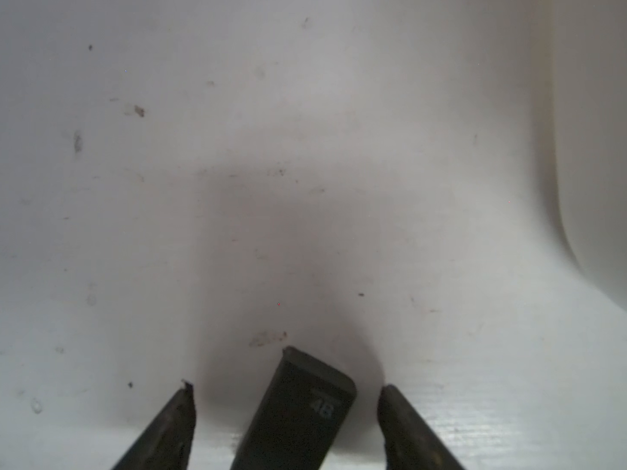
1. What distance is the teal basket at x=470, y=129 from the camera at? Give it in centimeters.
Not visible.
2. please estimate depth for the black eraser at x=290, y=430
Give it in centimeters.
9.1
3. Quick one: depth of the spot at pixel x=20, y=254? Give it in centimeters.
9.5
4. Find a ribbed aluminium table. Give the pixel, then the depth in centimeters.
Not in this picture.
